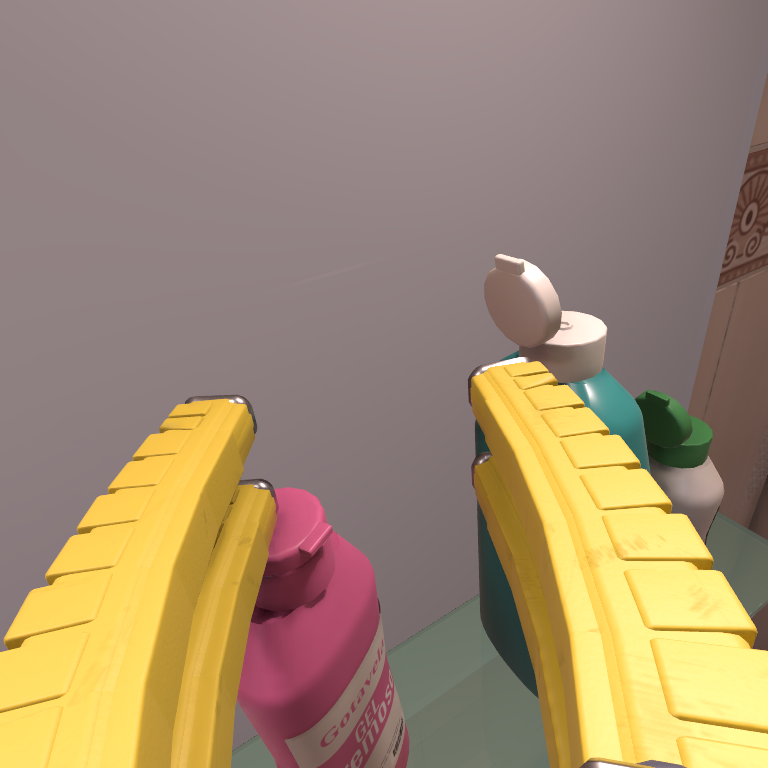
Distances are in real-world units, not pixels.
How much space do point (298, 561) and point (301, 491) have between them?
0.084 ft

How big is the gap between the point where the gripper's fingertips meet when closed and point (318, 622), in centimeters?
6.3

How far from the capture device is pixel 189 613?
8.7cm

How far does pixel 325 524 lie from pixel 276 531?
0.01 m

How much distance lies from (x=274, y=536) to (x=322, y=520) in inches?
0.61

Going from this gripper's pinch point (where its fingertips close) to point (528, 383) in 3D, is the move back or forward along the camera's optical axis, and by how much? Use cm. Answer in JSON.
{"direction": "back", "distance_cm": 2.2}

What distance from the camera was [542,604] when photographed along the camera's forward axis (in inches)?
4.06

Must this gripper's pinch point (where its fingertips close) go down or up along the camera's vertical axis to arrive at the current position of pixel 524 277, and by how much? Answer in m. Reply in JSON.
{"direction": "up", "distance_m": 0.055}

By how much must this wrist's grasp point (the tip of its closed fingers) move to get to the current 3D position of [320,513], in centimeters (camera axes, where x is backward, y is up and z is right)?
(-1.2, -2.2, -1.6)

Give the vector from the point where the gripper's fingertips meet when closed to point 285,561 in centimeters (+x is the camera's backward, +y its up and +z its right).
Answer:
(0.0, -3.3, -2.4)

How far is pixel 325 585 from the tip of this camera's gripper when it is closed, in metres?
0.05

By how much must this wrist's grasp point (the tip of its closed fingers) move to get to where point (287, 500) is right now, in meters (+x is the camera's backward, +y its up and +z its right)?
(-0.019, -0.019, -0.027)

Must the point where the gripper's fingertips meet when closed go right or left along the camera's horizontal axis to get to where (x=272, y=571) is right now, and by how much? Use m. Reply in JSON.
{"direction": "left", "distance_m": 0.028}

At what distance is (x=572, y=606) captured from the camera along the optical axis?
0.07 meters

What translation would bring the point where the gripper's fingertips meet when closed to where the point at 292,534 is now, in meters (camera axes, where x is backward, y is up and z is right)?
(-0.005, -0.026, -0.023)

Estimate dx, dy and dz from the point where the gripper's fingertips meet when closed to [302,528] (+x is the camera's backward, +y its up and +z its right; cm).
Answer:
(-0.7, -2.5, -2.1)

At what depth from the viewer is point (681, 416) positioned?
24.5cm

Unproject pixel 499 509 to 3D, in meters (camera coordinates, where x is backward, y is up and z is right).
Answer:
(-0.130, -0.033, 0.030)

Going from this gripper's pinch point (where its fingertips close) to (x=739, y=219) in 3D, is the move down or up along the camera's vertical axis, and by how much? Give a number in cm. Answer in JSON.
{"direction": "up", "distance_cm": 13.1}

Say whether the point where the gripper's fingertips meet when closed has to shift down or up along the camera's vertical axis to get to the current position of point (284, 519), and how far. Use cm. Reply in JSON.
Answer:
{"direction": "down", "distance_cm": 2.3}
